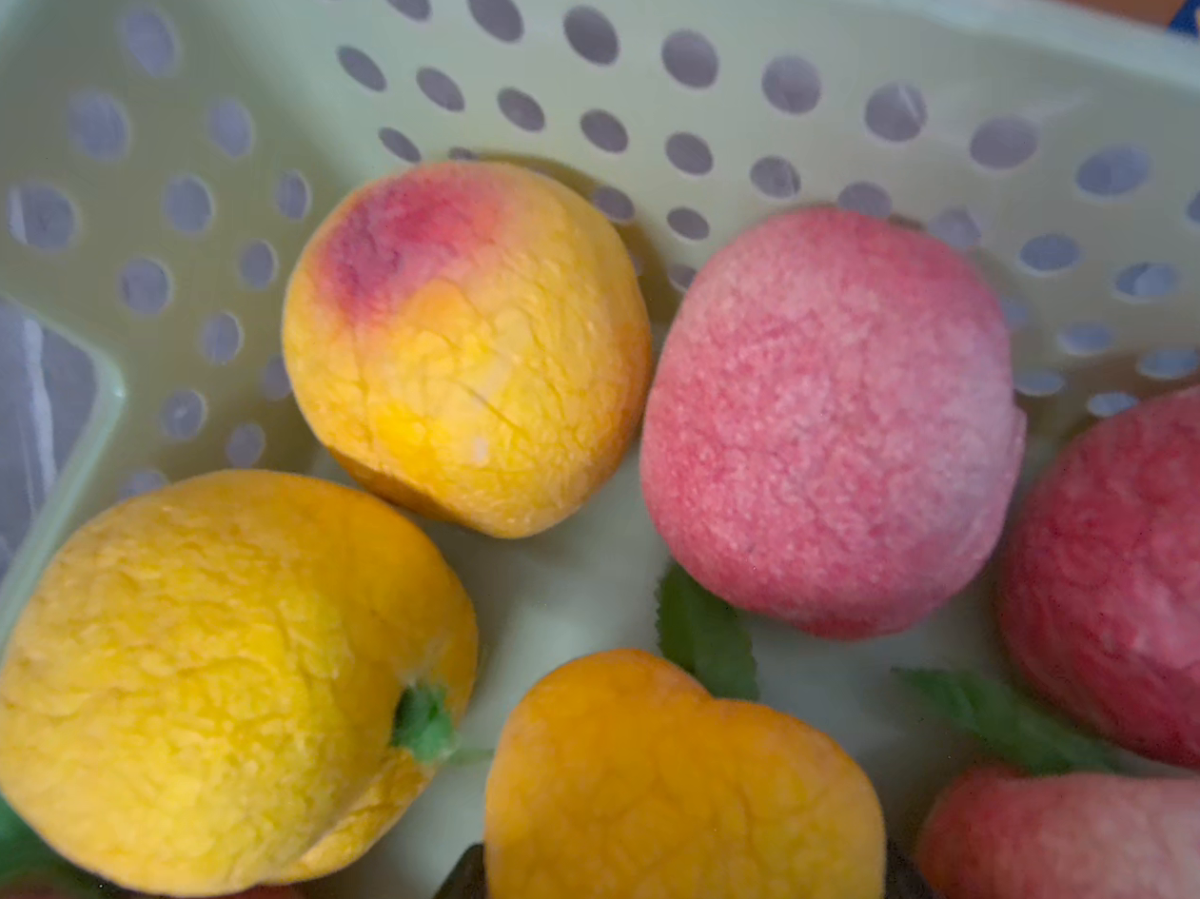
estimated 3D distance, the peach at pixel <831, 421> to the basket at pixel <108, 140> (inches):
5
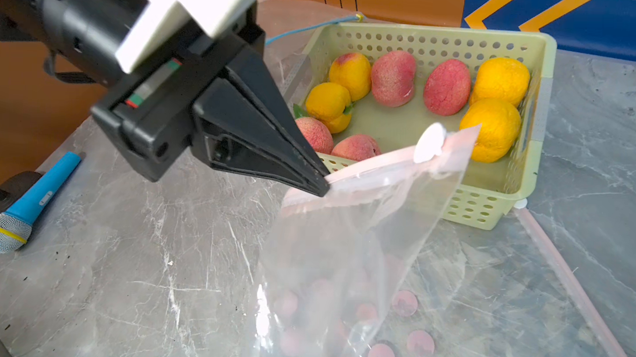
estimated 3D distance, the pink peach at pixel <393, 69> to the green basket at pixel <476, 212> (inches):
8
